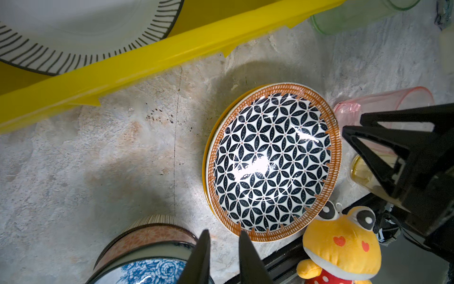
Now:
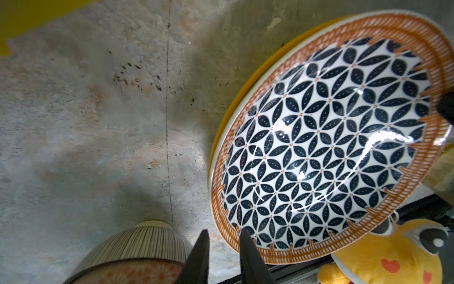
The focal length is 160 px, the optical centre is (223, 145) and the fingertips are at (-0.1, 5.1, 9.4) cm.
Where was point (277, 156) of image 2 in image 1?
[248, 161]
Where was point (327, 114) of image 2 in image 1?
[273, 133]
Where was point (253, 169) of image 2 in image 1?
[233, 170]
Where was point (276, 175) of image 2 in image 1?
[249, 174]
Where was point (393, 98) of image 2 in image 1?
[308, 121]
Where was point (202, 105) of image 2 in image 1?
[197, 131]
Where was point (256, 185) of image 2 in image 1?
[237, 182]
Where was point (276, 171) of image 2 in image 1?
[249, 172]
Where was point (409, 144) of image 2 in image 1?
[326, 148]
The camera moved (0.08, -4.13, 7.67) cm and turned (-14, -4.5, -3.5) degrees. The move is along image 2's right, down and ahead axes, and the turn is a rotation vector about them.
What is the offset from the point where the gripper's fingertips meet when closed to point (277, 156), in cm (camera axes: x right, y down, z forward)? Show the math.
Same point in image 1: (248, 161)
Lens distortion: small
Corrected for the turn = (248, 161) rotated by (14, 4.5, 3.5) degrees = (261, 124)
Disparity in y = 124 - 156 = -32 px
Pixels from centre = 124 - 145 = -21 px
Depth = (focal length * move down - pixels from centre * move ahead) / disparity = (160 * (-4.13) - (-21) * 7.67) / (-32) = (-660.8 - (-161.07)) / (-32) = -499.73 / (-32) = 15.6 cm
Right of the camera = (x - centre x) * depth / focal length = (277 - 223) * 15.6 / 160 = 5.3 cm
Down from the camera = (y - centre y) * depth / focal length = (156 - 145) * 15.6 / 160 = 1.1 cm
From the fingertips = (right, down, depth) - fingertips = (5.3, 1.1, 15.6) - (-0.1, 5.1, 9.4) = (5.4, -4.0, 6.2) cm
Between the fingers? no
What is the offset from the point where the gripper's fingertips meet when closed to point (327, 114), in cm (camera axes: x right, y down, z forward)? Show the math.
Same point in image 1: (273, 133)
Lens distortion: small
Corrected for the turn = (273, 133) rotated by (14, 4.5, 3.5) degrees = (292, 95)
Disparity in x = 292 - 327 = -35 px
Pixels from centre = 292 - 223 = 69 px
Depth = (focal length * move right - pixels from centre * move ahead) / disparity = (160 * 0.08 - 69 * 7.67) / (-35) = (12.8 - 529.23) / (-35) = -516.43 / (-35) = 14.8 cm
Right of the camera ≈ 9.7 cm
Down from the camera ≈ -2.7 cm
From the fingertips = (right, down, depth) - fingertips = (9.7, -2.7, 14.8) - (-0.1, 5.1, 9.4) = (9.8, -7.8, 5.4) cm
Between the fingers? no
